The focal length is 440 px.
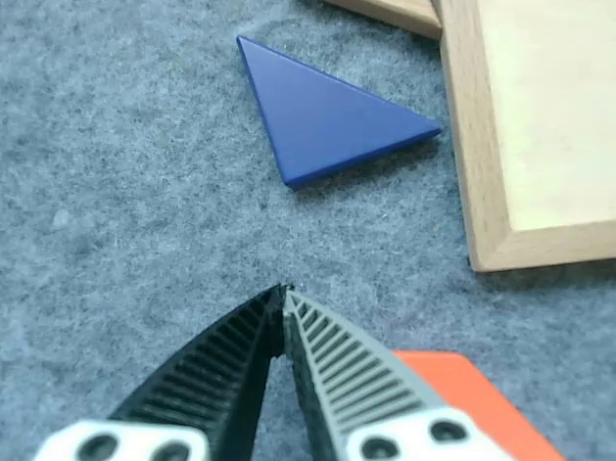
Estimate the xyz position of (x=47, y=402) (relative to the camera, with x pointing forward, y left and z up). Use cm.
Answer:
(13.9, 8.2, -5.4)

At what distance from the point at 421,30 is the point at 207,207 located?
0.268ft

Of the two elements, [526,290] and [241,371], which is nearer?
[241,371]

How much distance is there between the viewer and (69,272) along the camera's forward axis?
14.1 cm

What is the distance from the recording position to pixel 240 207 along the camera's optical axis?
136 millimetres

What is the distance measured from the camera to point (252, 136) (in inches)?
5.37

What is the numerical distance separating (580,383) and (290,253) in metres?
0.088

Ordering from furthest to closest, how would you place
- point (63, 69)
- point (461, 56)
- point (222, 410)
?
point (63, 69)
point (461, 56)
point (222, 410)

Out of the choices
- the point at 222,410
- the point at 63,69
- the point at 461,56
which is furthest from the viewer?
the point at 63,69

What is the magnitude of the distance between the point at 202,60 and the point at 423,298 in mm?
100

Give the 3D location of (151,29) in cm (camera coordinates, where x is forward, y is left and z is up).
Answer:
(14.3, 5.0, 6.4)

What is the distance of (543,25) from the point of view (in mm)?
121

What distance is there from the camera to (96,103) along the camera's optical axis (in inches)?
5.65

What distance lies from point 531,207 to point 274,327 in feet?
0.247

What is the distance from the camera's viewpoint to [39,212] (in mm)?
143

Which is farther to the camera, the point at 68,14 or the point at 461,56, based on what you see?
the point at 68,14

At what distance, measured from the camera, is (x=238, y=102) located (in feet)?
0.452

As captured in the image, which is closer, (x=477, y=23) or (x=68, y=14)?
(x=477, y=23)

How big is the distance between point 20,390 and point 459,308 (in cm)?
13.8

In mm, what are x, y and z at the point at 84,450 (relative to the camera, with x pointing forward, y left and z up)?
(68, 34, -34)

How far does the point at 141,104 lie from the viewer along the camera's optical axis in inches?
5.57

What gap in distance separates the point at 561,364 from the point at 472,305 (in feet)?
0.092

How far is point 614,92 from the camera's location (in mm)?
121
